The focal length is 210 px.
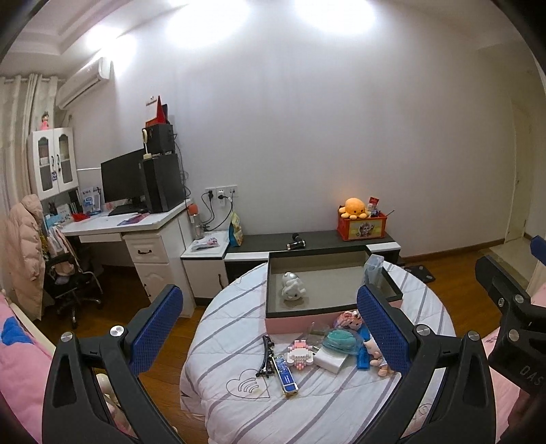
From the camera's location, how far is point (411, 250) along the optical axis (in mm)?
1587

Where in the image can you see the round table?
(218, 406)

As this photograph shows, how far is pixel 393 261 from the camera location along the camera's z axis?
1.226 m

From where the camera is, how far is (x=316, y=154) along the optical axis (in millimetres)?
1378

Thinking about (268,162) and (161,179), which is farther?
(268,162)

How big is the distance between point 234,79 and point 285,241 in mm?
1213

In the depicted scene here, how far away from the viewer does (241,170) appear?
144.7cm

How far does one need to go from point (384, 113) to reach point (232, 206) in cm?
134.6

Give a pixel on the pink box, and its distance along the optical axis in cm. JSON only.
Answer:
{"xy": [290, 323], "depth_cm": 35.6}

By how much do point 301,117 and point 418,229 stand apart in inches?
53.47

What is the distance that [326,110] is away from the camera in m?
1.259

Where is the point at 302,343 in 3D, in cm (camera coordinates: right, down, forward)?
(5.9, 20.5, 32.2)

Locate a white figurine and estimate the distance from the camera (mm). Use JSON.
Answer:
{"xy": [292, 286], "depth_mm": 435}

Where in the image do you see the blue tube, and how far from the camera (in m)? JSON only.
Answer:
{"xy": [286, 375], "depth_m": 0.267}

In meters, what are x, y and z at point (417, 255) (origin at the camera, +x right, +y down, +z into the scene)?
(1.406, 0.290, 1.597)

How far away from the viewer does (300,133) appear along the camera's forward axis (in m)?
1.331

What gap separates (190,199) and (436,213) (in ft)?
6.923

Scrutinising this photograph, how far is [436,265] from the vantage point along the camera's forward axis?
1.491m

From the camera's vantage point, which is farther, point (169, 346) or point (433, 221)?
point (433, 221)

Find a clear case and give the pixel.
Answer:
(374, 272)

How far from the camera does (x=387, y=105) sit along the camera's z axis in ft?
3.916

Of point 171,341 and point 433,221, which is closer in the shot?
point 171,341
